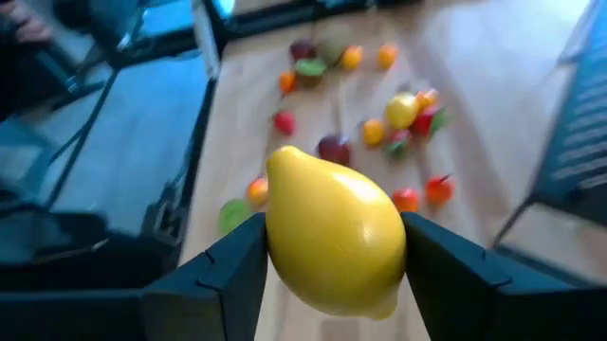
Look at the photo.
the glossy yellow plastic lemon at <334, 223> real width: 0.041 m
farther target (the small orange fruit at <389, 50>, the glossy yellow plastic lemon at <334, 223>): the small orange fruit
line length the small orange fruit at <389, 50> to the glossy yellow plastic lemon at <334, 223>: 0.460 m
